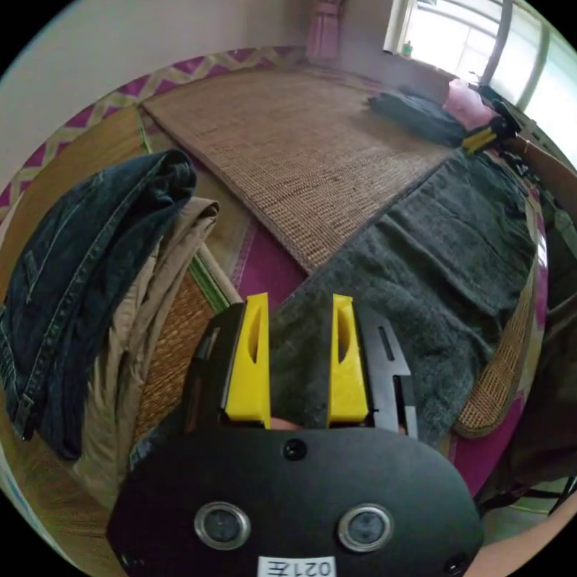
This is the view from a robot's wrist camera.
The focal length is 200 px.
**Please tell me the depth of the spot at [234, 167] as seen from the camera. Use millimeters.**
It's roughly 425 millimeters from the lens.

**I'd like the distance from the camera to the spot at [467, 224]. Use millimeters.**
356 millimeters.

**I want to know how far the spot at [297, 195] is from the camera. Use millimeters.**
Close to 386 millimeters.

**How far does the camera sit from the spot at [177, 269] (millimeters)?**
The depth is 276 millimeters.

